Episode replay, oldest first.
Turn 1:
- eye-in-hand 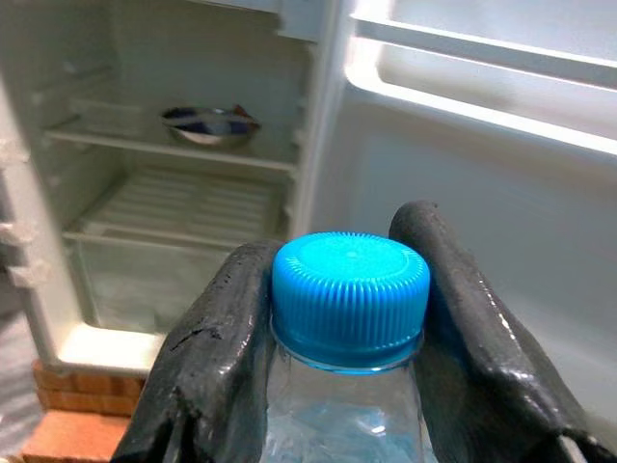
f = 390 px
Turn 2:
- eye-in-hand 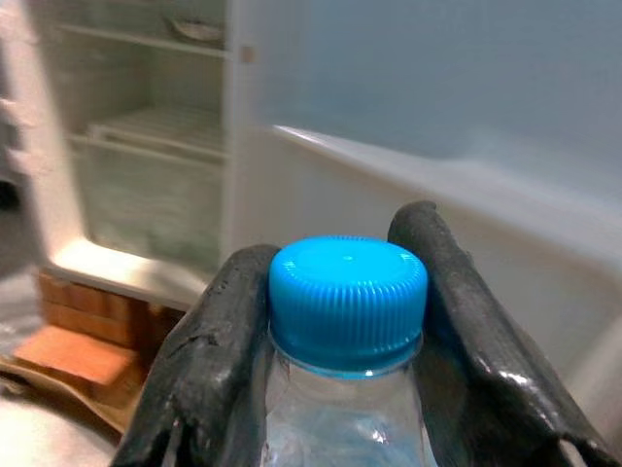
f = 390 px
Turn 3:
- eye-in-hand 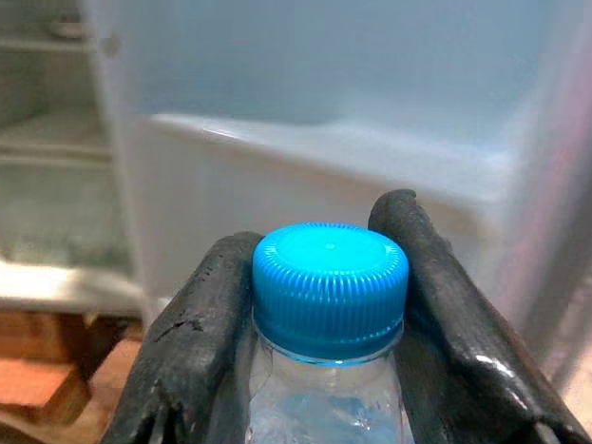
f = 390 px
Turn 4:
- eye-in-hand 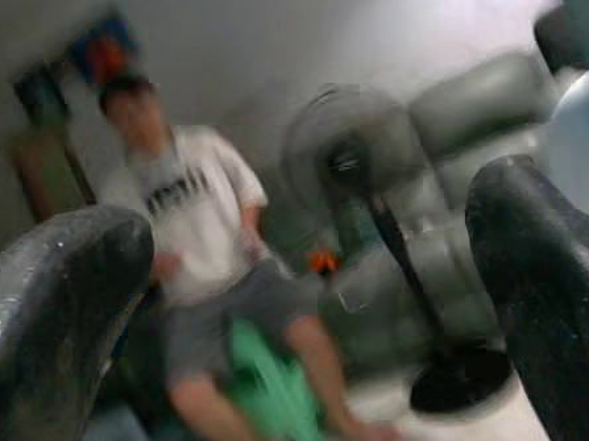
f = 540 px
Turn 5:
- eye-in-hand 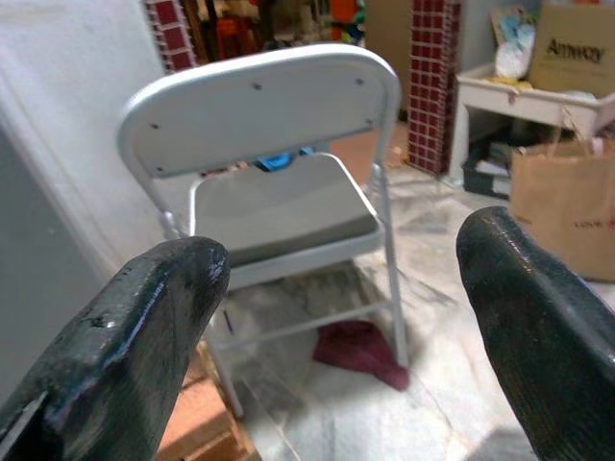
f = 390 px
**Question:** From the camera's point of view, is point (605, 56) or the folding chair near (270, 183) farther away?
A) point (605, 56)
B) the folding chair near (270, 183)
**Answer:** A) point (605, 56)

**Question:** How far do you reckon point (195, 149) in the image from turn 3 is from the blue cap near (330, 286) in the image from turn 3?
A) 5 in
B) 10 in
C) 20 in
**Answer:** B) 10 in

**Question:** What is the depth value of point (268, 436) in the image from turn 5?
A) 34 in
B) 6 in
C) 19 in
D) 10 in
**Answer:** A) 34 in

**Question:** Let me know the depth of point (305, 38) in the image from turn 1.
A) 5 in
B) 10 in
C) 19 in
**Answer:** C) 19 in

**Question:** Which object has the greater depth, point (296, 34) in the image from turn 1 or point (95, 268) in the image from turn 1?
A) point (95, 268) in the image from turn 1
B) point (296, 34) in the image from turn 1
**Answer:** A) point (95, 268) in the image from turn 1

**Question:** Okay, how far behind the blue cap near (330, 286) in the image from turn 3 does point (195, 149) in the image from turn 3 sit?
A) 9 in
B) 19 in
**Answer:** A) 9 in

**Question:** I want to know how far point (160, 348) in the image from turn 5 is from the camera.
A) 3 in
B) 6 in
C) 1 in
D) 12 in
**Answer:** A) 3 in

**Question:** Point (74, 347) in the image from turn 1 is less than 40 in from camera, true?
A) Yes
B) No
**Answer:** A) Yes

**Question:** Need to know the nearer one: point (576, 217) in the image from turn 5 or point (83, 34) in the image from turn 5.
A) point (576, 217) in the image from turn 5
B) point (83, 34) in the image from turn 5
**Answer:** B) point (83, 34) in the image from turn 5

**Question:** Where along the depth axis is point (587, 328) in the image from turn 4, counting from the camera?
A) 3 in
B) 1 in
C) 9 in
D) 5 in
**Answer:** A) 3 in

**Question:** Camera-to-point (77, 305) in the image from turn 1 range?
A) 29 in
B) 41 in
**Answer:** A) 29 in

